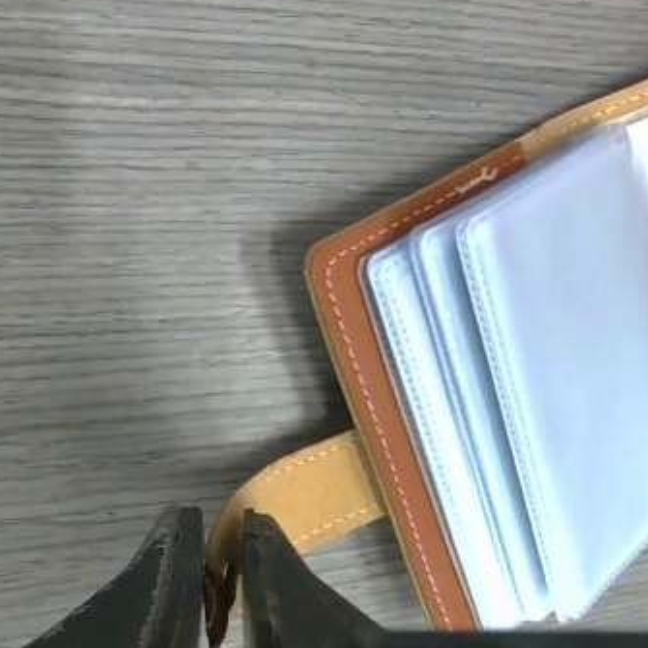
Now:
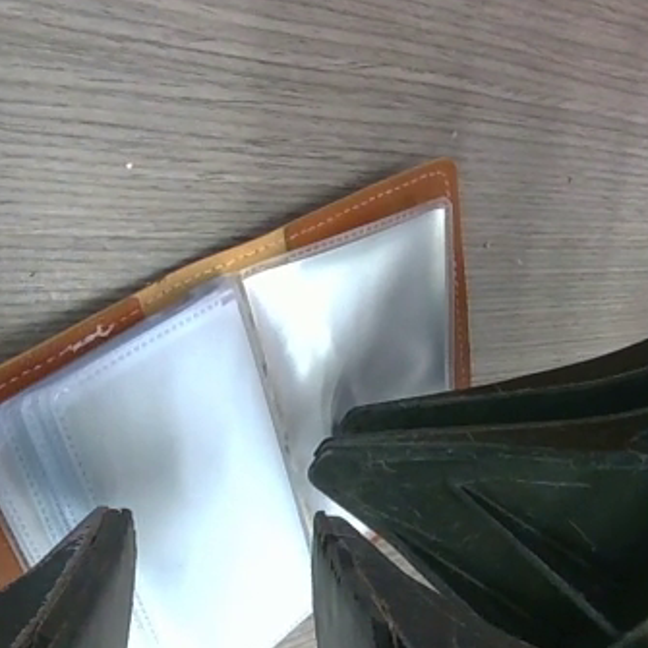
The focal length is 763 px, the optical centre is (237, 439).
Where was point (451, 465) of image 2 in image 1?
out of view
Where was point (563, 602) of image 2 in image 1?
out of view
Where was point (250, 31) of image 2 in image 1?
out of view
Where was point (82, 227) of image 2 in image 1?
[527, 57]
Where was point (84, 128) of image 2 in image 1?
out of view
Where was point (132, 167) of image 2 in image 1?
out of view
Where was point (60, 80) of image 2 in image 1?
out of view
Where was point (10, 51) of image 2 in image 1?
out of view
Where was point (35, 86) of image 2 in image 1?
out of view
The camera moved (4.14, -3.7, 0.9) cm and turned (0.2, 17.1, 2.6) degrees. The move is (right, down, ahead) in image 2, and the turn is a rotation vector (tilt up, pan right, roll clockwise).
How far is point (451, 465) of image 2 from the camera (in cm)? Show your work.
Same point in image 1: out of view, so can't triangulate
Depth: about 17.3 cm
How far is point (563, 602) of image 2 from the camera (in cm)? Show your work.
Same point in image 1: out of view, so can't triangulate
Depth: about 17.3 cm
